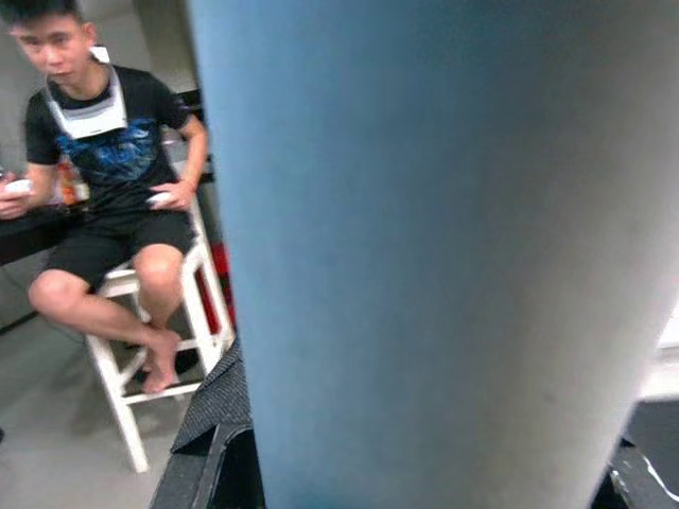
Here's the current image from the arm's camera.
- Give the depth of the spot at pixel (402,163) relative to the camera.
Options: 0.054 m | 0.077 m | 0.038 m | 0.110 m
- 0.038 m
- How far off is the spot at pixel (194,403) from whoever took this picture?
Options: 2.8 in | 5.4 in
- 2.8 in
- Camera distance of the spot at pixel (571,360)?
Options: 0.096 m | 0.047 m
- 0.047 m
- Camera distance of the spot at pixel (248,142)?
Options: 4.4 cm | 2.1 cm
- 4.4 cm
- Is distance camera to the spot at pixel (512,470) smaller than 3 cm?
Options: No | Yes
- No
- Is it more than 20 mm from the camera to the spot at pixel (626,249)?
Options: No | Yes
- Yes
